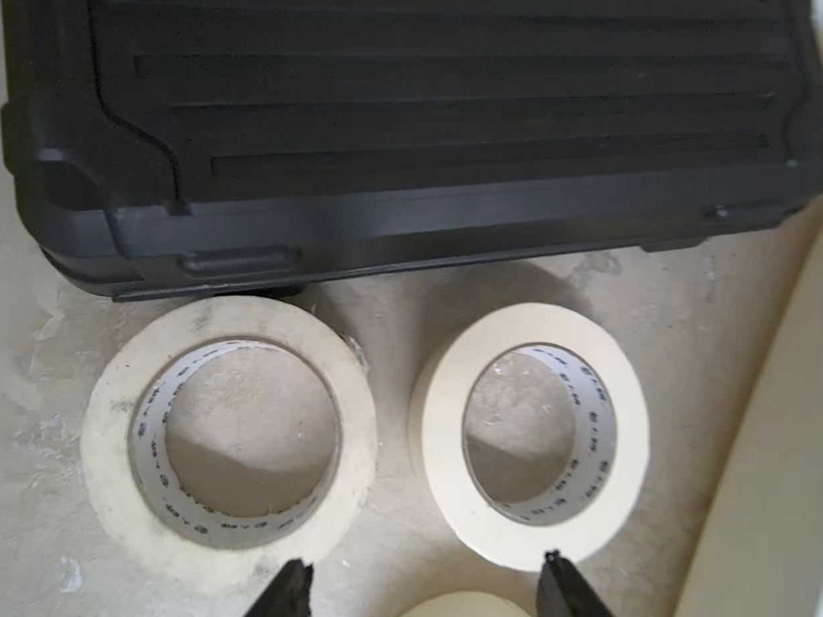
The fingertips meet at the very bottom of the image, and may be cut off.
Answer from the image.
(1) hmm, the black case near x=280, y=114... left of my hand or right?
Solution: Left.
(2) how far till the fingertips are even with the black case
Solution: ~113 mm.
